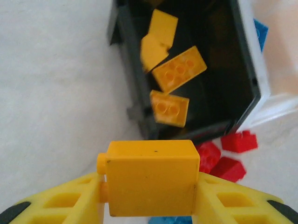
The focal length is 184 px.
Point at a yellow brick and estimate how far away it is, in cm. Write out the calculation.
Location: (151, 177)
Opposite edges: (106, 178), (198, 178)
Apparent span = 198 - 106 = 92 px
True span ≈ 3.9 cm
Distance = focal length · true span / apparent span = 184 · 3.9 / 92 = 7.8 cm
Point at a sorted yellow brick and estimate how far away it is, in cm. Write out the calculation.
Location: (179, 69)
Opposite edges: (173, 58), (186, 81)
Apparent span = √((186 - 173)² + (81 - 58)²) = 26 px
True span ≈ 3.1 cm
Distance = focal length · true span / apparent span = 184 · 3.1 / 26 = 21.9 cm
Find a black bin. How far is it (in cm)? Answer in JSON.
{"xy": [228, 74], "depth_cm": 19.8}
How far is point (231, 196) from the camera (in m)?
0.07
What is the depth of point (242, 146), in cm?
22.7
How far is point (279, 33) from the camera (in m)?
0.25
